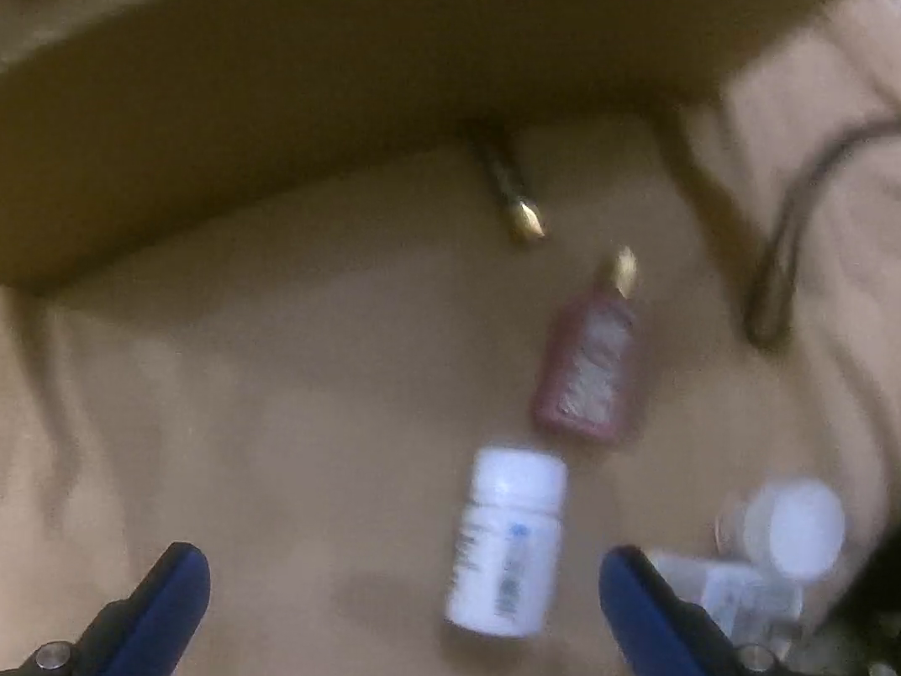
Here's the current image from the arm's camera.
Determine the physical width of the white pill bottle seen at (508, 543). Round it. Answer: Around 3 cm.
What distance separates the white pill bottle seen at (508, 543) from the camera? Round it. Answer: Around 12 cm.
